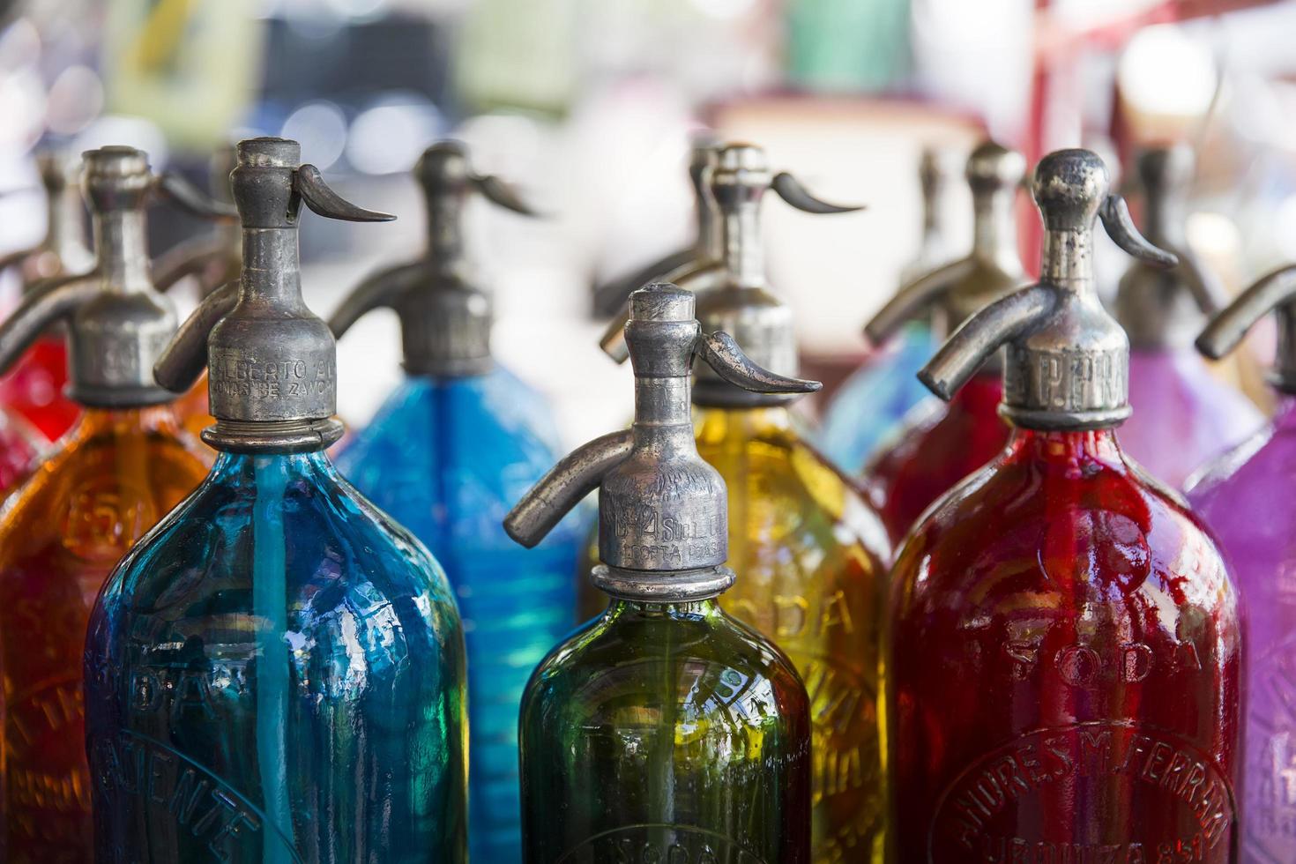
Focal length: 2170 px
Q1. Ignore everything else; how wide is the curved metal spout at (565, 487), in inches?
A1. 0.5in

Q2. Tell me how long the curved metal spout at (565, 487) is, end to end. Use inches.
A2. 1.8in

